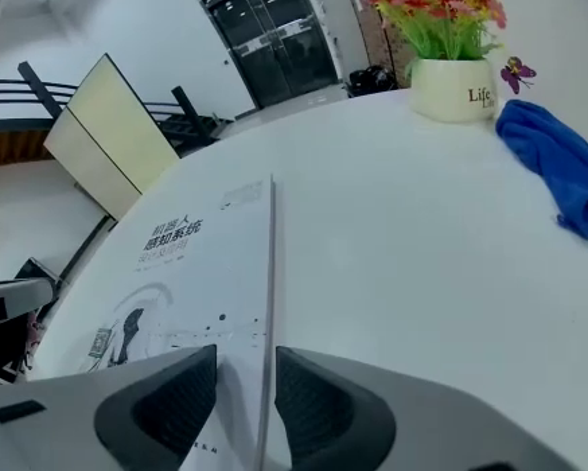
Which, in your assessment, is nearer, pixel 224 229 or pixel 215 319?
pixel 215 319

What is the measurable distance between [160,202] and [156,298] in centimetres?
24.4

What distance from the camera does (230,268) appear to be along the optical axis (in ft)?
0.445

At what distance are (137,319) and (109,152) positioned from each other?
2809 mm

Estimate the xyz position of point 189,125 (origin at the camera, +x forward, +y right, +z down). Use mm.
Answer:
(3677, -2126, -2412)

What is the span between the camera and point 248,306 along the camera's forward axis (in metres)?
0.119

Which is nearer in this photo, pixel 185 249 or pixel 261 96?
pixel 185 249

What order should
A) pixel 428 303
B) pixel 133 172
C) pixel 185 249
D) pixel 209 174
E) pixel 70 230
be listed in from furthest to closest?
pixel 70 230
pixel 133 172
pixel 209 174
pixel 185 249
pixel 428 303

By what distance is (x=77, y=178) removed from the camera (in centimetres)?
184.4

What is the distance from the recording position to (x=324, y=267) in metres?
0.133

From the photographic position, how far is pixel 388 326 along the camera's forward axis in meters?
0.098

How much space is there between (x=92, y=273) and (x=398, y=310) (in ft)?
1.263

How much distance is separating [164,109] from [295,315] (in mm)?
5424

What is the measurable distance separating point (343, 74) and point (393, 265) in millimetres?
4486

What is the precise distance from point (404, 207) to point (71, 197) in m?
4.979

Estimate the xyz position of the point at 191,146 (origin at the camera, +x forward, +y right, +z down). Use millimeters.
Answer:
(3920, -2172, -2040)

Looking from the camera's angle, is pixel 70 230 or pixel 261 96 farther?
pixel 261 96

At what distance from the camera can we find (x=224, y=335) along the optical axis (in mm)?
110

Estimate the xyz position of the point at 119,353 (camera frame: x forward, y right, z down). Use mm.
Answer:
(106, -134, 94)

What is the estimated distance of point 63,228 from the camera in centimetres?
225.9

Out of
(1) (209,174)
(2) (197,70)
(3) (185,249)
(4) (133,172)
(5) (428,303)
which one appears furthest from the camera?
(2) (197,70)

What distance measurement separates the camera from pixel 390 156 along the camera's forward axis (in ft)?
0.645

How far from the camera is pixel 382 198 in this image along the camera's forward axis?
160mm
